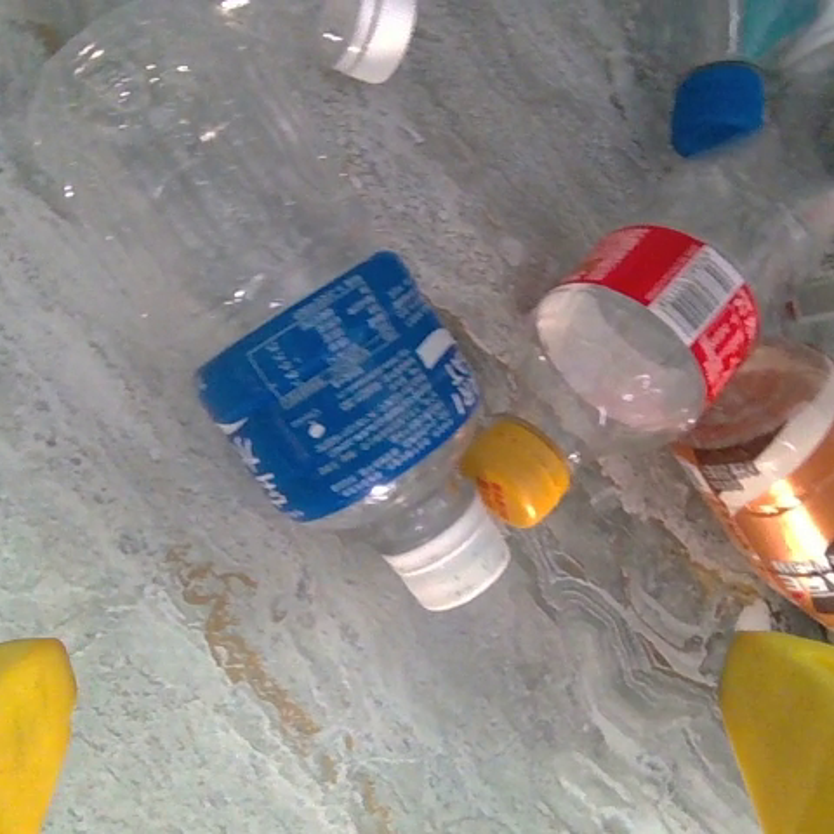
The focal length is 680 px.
Which is closer to the fingertips of the gripper in this image, the red label at pixel x=636, y=264 or the blue cap at pixel x=718, y=105?
Answer: The red label.
Are the jaws located right of the blue label at pixel x=339, y=391 in this frame? Write 1 for yes and 0 for no.
Answer: 1
In which direction, left or right, would the brown label at pixel x=800, y=478 need to slide to be horizontally centred in this wrist-camera image?
Answer: Left.
